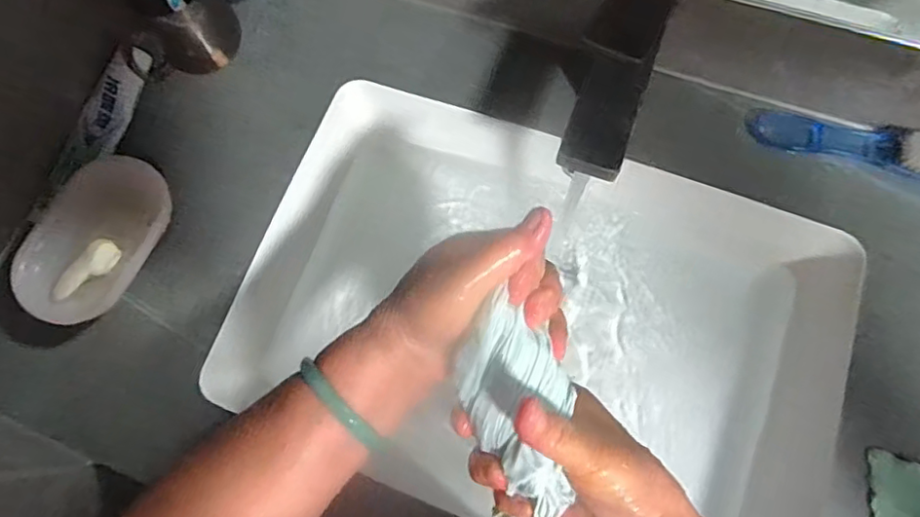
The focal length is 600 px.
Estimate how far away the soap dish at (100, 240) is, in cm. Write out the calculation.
Endpoints: (145, 161), (35, 318)
Real size ≈ 17.8 cm
Size in the image = √((145 − 35)² + (318 − 161)²) = 192 px
Depth = focal length × real size / size in the image = 600 × 17.8 / 192 = 55.6 cm
